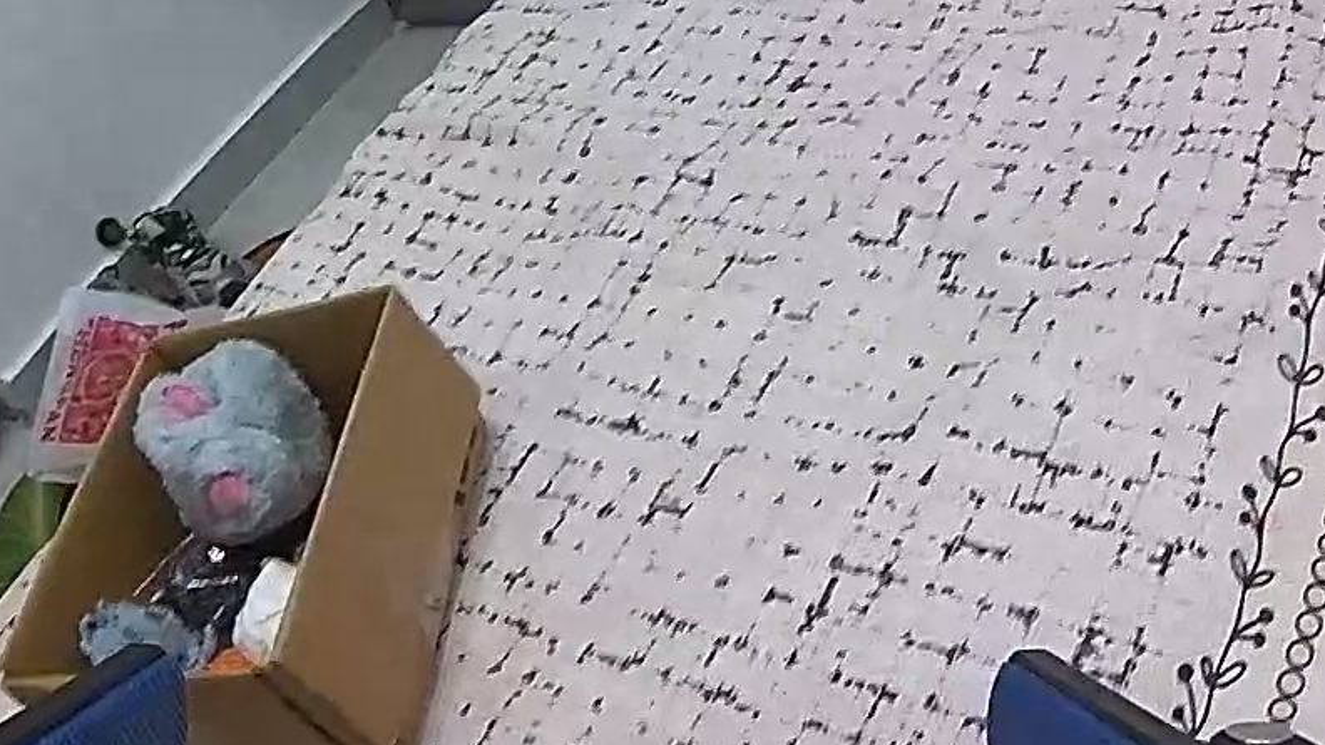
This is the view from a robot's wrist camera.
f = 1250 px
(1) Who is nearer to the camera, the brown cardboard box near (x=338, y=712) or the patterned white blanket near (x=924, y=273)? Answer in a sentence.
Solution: Weighing the brown cardboard box near (x=338, y=712) against the patterned white blanket near (x=924, y=273) for camera distance, the nearer is the brown cardboard box.
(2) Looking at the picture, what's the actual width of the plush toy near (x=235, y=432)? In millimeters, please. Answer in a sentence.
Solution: The estimated width of the plush toy near (x=235, y=432) is 77 millimeters.
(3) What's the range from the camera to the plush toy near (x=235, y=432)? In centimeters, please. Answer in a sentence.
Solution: The plush toy near (x=235, y=432) has a depth from the camera of 50.9 centimeters.
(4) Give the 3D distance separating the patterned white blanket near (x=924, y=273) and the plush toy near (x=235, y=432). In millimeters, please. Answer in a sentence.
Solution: Measured point to point, the patterned white blanket near (x=924, y=273) and the plush toy near (x=235, y=432) are 308 millimeters apart.
